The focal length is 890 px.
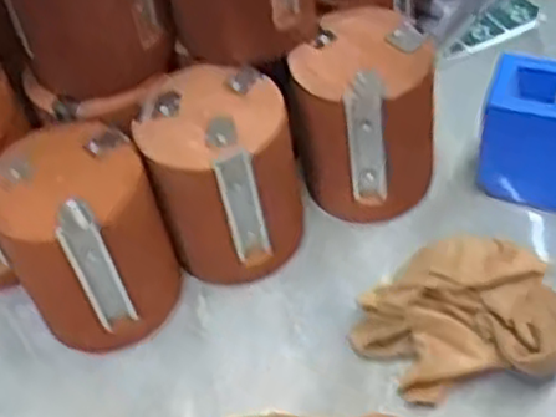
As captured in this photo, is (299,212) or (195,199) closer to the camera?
(195,199)

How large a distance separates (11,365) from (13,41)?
174 millimetres

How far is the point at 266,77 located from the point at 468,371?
0.183 metres

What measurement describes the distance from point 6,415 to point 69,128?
0.153 m

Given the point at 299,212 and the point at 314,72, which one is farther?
the point at 299,212

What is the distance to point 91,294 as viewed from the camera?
45.7 centimetres

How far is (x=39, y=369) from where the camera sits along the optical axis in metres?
0.491

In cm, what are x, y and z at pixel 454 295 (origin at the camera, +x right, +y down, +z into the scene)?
(8.7, 4.3, 43.5)

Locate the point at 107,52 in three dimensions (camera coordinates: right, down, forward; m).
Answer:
(-0.087, -0.080, 0.461)

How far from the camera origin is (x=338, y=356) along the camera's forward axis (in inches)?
18.59

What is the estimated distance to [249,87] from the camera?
47.1 cm

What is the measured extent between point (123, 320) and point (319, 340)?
104mm

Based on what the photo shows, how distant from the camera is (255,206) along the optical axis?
46.6 centimetres

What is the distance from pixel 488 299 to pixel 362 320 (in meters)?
0.076

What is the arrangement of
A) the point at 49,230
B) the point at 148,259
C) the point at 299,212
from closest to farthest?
the point at 49,230, the point at 148,259, the point at 299,212

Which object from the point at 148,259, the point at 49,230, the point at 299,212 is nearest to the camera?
the point at 49,230

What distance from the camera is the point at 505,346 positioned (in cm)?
42.9

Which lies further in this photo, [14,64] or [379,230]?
[379,230]

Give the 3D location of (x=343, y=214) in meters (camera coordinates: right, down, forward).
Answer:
(0.040, 0.004, 0.535)

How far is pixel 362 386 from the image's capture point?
1.511ft

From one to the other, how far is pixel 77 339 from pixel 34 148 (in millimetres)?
107

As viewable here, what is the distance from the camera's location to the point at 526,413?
0.441 m

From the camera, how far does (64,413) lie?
0.474m
